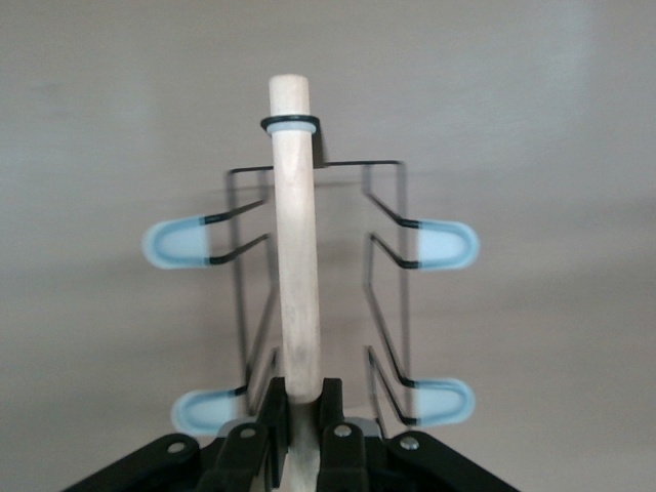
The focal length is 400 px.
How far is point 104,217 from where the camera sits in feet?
1.275

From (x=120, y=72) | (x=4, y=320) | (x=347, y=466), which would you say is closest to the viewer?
(x=347, y=466)

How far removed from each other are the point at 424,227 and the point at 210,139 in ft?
0.945

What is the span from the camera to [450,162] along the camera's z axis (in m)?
0.395

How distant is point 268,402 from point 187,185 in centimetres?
29.7

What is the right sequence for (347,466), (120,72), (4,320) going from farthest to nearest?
(4,320) > (120,72) > (347,466)

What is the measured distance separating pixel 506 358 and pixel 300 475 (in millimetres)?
360

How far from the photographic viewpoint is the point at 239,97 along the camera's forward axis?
1.232 ft

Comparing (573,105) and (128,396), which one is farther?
(128,396)

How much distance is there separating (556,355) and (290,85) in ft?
1.444

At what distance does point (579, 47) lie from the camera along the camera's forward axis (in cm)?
38.1

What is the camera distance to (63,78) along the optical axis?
1.198 ft

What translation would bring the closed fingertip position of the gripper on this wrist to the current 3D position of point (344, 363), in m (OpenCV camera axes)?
(0.025, 0.059, 0.262)

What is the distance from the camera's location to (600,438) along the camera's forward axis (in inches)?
17.92

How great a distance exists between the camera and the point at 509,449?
453 mm

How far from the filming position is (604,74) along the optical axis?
1.265ft

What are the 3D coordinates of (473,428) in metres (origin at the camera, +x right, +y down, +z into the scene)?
(0.160, 0.202, 0.447)

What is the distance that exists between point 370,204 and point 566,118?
0.212 m

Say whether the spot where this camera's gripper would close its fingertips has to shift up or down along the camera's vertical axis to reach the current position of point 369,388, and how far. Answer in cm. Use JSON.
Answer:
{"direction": "down", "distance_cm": 8.9}

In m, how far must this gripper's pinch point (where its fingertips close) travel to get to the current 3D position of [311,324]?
0.049

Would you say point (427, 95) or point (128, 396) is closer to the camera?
point (427, 95)

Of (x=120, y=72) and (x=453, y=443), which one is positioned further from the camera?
(x=453, y=443)

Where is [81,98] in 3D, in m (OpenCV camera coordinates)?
(-0.234, -0.142, 0.369)

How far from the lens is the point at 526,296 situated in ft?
1.385

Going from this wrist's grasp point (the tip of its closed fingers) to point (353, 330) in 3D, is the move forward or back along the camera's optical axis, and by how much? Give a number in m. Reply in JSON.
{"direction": "forward", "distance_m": 0.256}

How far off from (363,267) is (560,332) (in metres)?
0.230

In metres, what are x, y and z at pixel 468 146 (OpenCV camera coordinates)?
(0.137, -0.104, 0.393)
